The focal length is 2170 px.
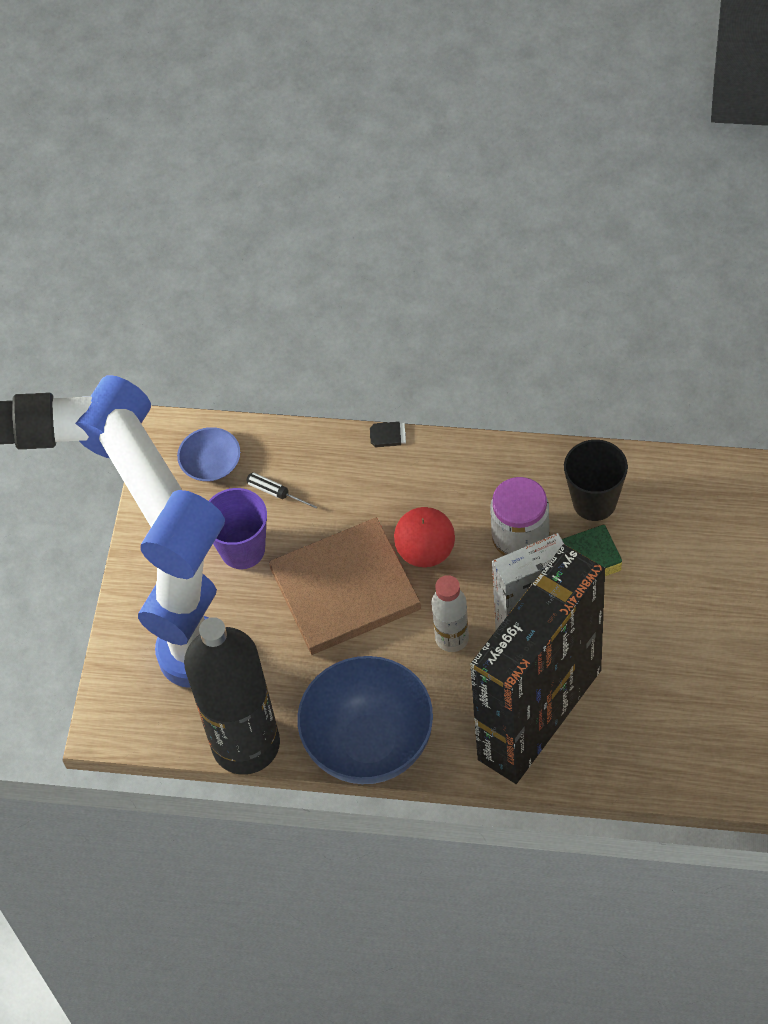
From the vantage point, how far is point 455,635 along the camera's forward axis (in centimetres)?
275.7

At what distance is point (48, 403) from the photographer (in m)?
2.65

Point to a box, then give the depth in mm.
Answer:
(344,585), 2833 mm

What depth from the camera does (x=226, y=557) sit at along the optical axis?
2850 millimetres

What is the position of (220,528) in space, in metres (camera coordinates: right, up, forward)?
(-0.190, -0.019, 2.515)

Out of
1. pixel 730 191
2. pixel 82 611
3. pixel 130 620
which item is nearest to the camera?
pixel 130 620

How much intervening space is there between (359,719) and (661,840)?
957 mm

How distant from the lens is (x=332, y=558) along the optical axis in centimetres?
285.5

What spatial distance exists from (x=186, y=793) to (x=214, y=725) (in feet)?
3.44

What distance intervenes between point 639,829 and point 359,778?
1.03m

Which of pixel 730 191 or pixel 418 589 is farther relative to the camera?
pixel 730 191

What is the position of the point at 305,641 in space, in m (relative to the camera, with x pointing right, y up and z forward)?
(-0.102, -0.168, 2.809)

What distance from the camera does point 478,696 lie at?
254.7 centimetres

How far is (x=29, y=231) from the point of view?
168.14 inches

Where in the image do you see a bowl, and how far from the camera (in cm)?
(208,454), 297.2 cm

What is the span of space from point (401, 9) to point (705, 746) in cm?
227.1

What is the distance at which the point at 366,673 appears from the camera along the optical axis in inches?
108.05

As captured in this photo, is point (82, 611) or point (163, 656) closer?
point (163, 656)

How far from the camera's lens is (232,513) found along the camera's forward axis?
2.88 m
